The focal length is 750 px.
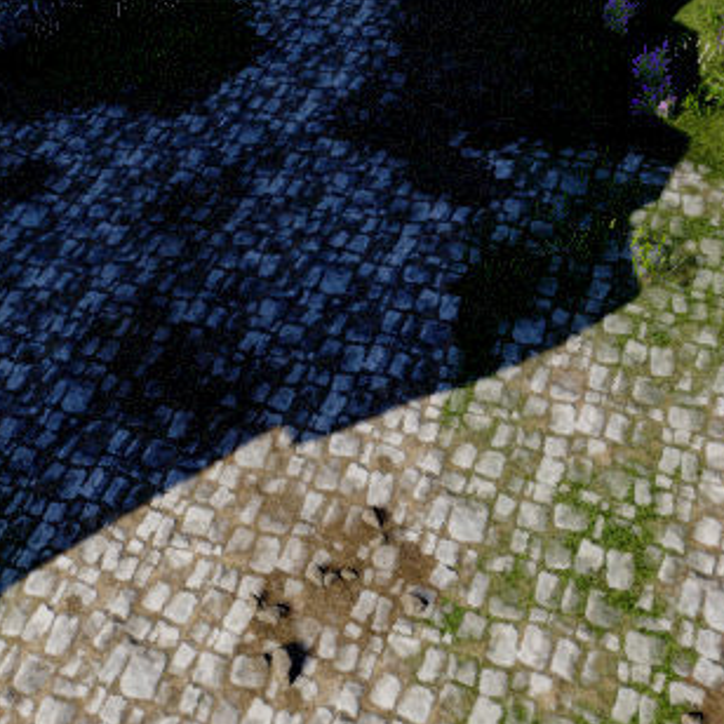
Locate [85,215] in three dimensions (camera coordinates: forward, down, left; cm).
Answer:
(1232, -246, 462)

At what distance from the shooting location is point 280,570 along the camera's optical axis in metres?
8.62

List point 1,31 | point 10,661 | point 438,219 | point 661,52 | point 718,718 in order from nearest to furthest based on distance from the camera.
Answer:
point 718,718 → point 10,661 → point 438,219 → point 661,52 → point 1,31

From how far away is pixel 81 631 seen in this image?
27.8ft

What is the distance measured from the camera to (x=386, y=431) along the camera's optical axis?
9409 mm

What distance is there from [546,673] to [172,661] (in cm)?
394

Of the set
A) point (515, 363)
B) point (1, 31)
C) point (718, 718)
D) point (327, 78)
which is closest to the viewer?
point (718, 718)

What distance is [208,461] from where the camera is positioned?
943 cm

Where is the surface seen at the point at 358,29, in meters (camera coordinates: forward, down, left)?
(14.21, -6.40, 0.09)

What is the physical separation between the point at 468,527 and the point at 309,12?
10.9m

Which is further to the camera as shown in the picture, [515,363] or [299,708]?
[515,363]

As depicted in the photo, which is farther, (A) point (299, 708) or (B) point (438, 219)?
(B) point (438, 219)

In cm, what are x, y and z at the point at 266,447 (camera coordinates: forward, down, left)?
(943, 106, 121)

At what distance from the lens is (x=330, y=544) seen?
8.73 metres

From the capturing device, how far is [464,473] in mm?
9042

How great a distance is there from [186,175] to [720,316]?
8524mm

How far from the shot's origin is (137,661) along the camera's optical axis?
27.0ft

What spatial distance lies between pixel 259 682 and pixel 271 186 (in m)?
7.51

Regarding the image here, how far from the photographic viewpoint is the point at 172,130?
13270 millimetres

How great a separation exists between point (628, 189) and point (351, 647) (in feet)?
24.8

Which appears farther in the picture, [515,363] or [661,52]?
[661,52]

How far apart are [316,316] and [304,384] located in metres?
1.10

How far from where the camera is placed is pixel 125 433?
386 inches
